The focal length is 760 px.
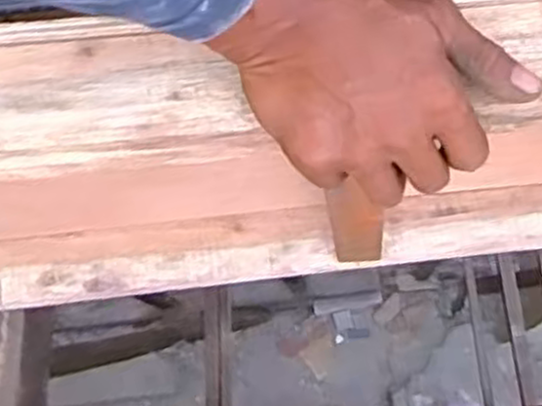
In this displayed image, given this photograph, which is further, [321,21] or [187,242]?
[187,242]

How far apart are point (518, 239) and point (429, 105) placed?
421mm

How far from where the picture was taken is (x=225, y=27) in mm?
326

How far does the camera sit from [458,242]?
0.712 meters

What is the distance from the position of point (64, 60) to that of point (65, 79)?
0.035 ft

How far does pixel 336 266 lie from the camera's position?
0.732m

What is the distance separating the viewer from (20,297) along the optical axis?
760mm

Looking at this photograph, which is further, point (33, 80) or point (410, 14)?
point (33, 80)

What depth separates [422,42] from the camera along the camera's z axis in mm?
327

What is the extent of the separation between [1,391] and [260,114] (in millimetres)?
536

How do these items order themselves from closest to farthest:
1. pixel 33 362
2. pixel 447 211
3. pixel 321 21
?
1. pixel 321 21
2. pixel 447 211
3. pixel 33 362

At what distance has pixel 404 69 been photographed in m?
0.324

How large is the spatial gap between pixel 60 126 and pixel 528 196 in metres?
0.488

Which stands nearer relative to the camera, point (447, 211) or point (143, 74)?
point (143, 74)

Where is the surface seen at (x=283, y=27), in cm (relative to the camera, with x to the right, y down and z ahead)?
(0.5, -7.7, 32.9)

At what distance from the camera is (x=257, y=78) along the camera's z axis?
347 millimetres

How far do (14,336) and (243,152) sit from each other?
49.0cm

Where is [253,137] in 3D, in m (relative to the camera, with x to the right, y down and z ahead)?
(-0.008, -0.033, 0.379)

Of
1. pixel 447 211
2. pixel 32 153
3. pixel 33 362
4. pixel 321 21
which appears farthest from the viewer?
pixel 33 362

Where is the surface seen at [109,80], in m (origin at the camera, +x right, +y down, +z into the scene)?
(-0.078, -0.061, 0.383)

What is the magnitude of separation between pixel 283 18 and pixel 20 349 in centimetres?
57.4

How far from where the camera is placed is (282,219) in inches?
29.17

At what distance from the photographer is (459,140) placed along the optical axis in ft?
1.128
